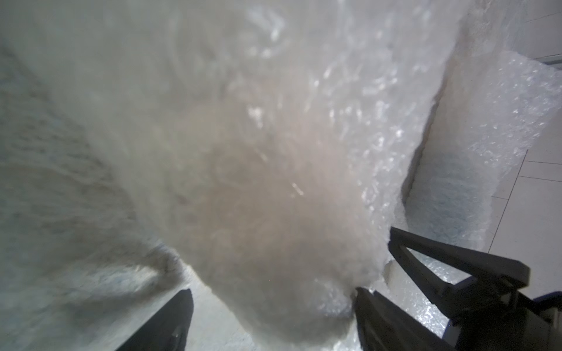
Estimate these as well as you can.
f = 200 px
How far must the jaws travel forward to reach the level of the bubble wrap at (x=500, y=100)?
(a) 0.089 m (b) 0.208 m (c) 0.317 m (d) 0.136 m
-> (d)
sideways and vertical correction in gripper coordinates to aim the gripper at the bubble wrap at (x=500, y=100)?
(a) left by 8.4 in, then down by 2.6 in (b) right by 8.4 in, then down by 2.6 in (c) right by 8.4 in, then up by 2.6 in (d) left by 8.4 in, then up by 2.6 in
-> (c)
